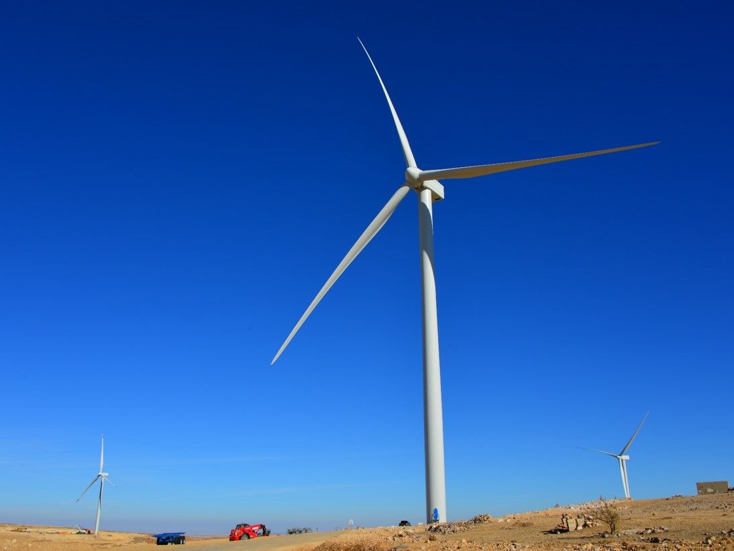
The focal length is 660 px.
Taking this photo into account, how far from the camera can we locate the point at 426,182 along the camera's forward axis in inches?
1743

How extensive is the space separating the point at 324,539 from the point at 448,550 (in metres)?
21.0

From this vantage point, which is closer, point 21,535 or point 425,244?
point 425,244

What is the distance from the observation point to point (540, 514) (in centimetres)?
4284

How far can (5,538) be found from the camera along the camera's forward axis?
64.8 meters

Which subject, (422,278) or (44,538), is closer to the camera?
(422,278)

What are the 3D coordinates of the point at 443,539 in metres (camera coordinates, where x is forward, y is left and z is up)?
(29.93, -3.48, -11.92)

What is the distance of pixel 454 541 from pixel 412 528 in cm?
798

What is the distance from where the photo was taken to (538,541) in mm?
26621

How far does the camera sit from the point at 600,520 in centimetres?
3089

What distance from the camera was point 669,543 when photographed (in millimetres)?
22485

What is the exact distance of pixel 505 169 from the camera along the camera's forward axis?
4210 centimetres

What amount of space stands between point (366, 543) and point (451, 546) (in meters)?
7.34

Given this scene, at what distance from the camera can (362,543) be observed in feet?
110

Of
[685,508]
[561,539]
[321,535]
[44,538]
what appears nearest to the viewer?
[561,539]

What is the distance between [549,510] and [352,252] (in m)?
22.6

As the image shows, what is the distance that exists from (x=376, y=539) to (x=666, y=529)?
45.5 feet

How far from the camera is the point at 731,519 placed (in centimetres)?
2936

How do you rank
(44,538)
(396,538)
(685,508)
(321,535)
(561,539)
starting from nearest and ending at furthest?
(561,539), (396,538), (685,508), (321,535), (44,538)

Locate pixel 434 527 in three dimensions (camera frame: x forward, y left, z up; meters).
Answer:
(34.40, -3.51, -13.06)

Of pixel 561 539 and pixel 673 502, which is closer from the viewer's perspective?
pixel 561 539

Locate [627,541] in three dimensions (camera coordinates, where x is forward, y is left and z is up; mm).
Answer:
(24237, -9569, -9758)

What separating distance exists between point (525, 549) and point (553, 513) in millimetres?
20703
